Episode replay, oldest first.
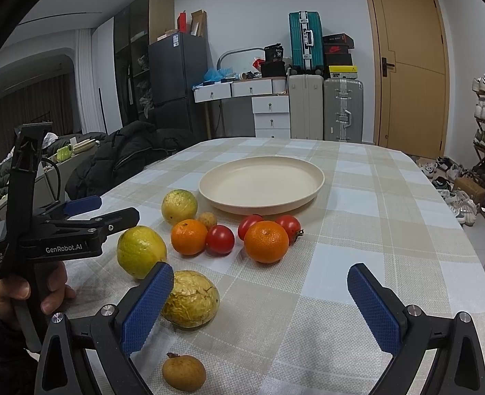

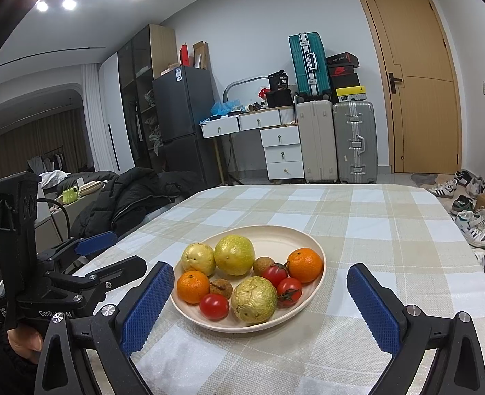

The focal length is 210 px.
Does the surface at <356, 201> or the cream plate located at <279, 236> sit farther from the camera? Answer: the surface at <356, 201>
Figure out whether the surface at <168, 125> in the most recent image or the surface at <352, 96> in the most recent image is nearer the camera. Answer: the surface at <352, 96> in the most recent image
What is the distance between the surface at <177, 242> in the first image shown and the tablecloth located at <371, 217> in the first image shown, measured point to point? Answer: roughly 0.245 meters
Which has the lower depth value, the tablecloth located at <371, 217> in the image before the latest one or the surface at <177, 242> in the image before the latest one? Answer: the surface at <177, 242> in the image before the latest one
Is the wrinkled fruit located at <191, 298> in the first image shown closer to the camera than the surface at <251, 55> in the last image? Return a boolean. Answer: true
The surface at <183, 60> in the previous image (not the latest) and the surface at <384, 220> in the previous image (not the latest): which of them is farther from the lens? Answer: the surface at <183, 60> in the previous image (not the latest)
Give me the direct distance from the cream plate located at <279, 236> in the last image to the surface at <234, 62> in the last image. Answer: roughly 2.488 meters
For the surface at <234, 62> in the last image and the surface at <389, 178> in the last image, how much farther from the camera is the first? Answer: roughly 0.301 meters
